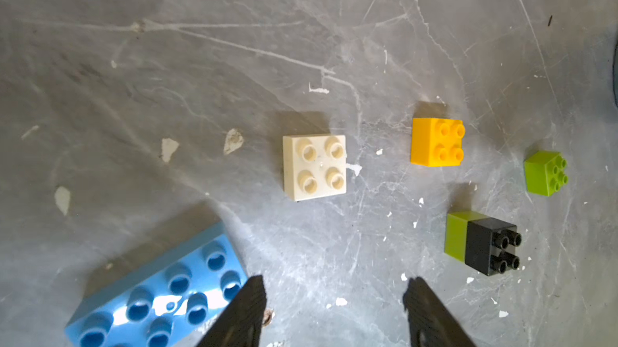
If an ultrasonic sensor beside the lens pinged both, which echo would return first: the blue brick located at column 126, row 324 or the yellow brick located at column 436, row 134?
The blue brick.
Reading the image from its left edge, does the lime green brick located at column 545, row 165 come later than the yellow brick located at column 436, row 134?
Yes.
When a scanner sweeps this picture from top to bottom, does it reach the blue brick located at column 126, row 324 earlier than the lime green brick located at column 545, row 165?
No.
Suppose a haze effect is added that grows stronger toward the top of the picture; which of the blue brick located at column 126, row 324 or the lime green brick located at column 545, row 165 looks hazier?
The lime green brick.
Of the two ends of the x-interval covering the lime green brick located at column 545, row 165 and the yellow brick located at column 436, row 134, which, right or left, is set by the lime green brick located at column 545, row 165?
Right.
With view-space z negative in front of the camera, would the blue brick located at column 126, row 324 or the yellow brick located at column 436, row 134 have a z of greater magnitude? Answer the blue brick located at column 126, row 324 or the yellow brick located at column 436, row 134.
The yellow brick.
